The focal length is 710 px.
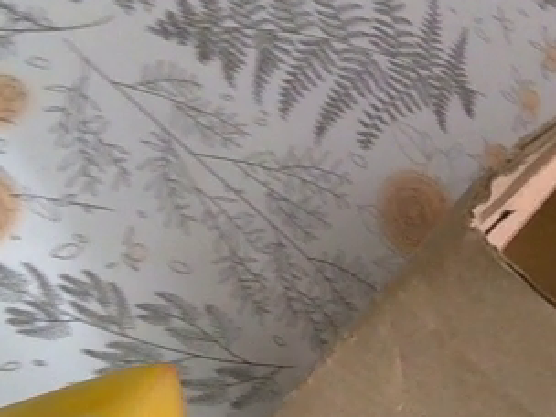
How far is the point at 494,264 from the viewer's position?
0.115 metres

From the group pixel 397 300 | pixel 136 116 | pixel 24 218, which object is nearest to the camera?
pixel 397 300

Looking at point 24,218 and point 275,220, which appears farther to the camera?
point 275,220

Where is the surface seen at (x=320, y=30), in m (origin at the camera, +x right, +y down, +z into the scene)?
(0.020, -0.081, 0.320)

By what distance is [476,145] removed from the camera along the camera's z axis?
0.338m

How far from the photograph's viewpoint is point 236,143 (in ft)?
0.966

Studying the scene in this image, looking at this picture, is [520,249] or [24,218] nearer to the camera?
[520,249]

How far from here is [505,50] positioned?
1.176ft

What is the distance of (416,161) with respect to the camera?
323mm

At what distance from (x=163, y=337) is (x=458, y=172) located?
0.500 feet

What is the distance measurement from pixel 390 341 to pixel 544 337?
0.112 ft

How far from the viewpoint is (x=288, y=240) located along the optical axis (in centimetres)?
29.4

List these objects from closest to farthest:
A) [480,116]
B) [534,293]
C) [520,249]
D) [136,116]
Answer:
[534,293]
[520,249]
[136,116]
[480,116]

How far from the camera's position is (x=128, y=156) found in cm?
27.8

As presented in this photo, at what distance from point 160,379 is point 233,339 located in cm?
18.8

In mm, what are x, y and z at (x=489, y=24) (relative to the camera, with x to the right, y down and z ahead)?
(111, -97, 358)

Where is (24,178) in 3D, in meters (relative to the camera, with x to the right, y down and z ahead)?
(-0.087, -0.011, 0.264)

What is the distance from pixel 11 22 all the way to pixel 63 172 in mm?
60

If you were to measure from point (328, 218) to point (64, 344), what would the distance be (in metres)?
0.110

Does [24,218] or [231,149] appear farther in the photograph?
[231,149]

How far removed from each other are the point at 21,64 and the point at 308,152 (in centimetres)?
11.5

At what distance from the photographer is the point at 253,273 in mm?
286

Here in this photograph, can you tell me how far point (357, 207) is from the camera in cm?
30.8
